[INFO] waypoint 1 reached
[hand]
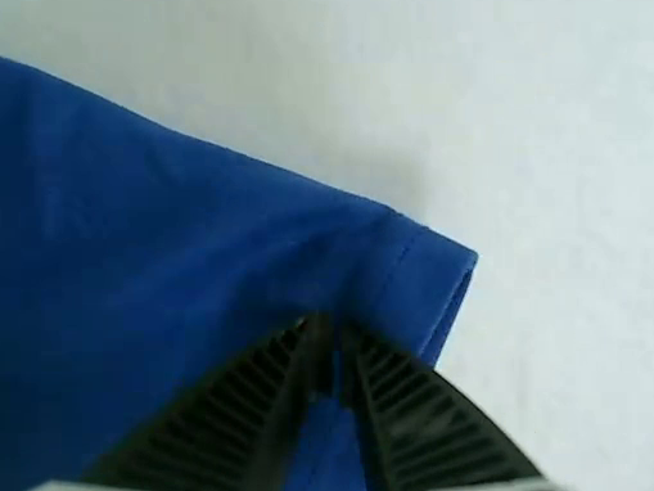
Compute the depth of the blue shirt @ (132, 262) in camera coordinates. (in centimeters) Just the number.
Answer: 15.3
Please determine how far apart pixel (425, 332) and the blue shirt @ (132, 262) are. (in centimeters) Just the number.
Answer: 7.7
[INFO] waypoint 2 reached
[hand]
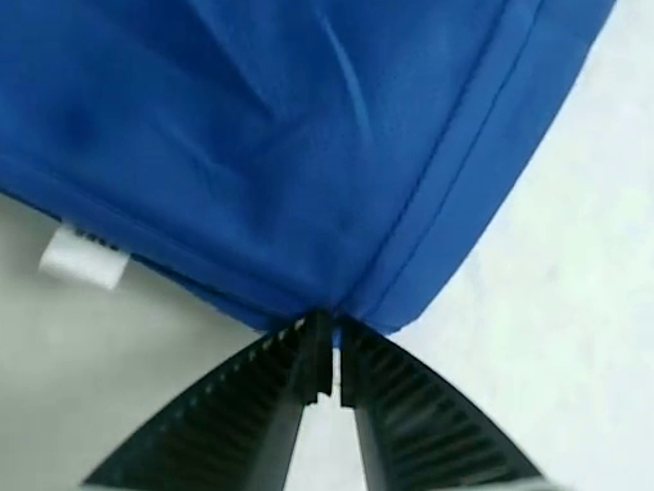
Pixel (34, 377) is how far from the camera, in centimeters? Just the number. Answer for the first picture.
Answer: 15.7
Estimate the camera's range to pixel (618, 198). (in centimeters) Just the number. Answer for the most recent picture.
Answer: 13.3
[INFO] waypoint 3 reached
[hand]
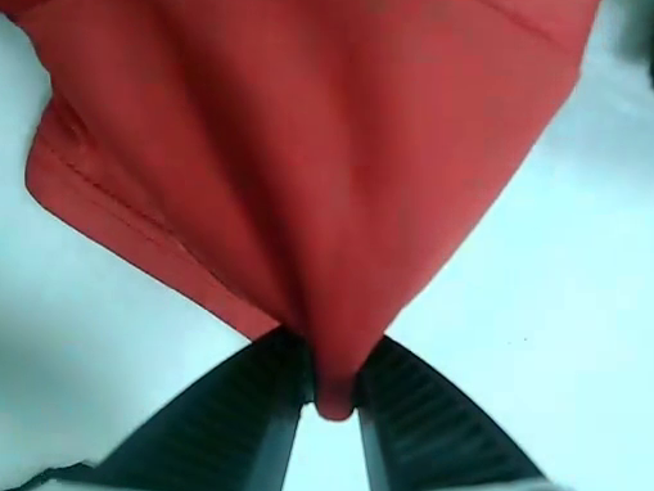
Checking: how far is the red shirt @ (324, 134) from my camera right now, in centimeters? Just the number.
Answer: 12.8
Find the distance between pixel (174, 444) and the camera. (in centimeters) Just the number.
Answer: 9.1
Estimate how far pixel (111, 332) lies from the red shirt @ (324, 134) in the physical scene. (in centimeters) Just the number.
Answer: 11.4
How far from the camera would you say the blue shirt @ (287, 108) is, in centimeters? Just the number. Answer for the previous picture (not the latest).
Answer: 12.9
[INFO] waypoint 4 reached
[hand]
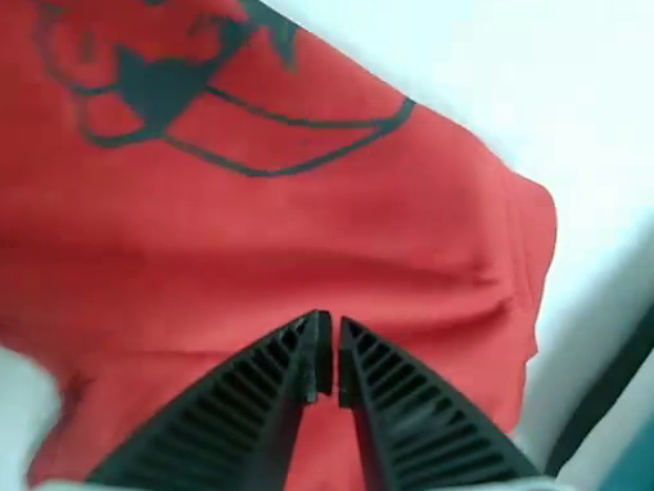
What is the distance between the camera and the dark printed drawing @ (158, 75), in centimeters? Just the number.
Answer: 19.5
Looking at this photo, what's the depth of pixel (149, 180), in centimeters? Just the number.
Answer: 20.0
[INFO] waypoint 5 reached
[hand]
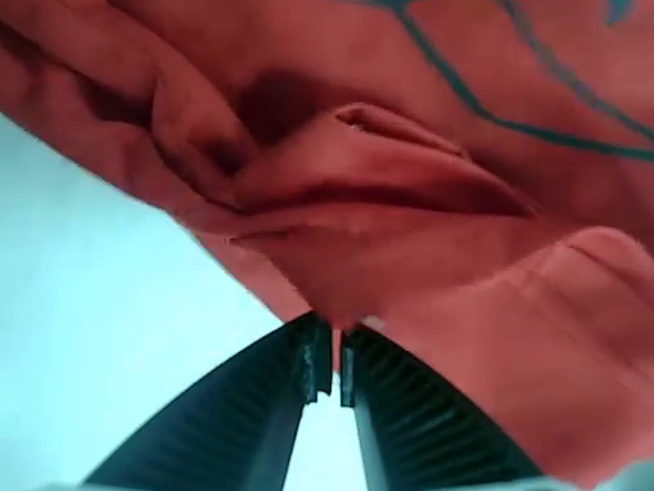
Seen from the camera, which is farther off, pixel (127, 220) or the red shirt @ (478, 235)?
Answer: pixel (127, 220)
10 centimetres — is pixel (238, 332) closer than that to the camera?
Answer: No.
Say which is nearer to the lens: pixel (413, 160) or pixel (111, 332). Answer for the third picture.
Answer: pixel (413, 160)
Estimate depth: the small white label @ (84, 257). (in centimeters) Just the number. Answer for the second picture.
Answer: 12.4
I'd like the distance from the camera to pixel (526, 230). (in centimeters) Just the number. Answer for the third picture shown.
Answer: 18.3
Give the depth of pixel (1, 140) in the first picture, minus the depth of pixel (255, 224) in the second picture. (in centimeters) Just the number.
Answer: 2.3
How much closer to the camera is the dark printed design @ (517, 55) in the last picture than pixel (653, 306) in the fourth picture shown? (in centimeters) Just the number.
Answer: 7.9
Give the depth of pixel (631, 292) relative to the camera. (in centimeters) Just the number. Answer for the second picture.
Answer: 13.3
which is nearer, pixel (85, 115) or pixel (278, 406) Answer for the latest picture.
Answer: pixel (278, 406)
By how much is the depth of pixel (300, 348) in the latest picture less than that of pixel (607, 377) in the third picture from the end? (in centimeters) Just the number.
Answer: 8.1
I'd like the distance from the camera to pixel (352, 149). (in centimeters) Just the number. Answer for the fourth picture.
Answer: 20.0
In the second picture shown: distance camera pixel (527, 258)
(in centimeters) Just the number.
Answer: 13.3
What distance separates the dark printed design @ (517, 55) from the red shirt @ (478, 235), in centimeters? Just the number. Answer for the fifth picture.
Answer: 4.3
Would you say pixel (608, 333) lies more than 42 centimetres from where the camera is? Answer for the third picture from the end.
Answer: No.
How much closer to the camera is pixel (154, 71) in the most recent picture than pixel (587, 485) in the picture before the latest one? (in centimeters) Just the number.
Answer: 5.7
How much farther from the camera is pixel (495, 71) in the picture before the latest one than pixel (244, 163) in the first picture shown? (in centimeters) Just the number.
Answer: 4.6
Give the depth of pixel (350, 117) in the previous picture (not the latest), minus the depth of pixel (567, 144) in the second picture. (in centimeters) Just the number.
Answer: 6.4
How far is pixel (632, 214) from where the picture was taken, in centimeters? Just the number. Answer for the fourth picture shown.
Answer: 20.7
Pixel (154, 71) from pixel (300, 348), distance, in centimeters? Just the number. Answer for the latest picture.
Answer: 7.3
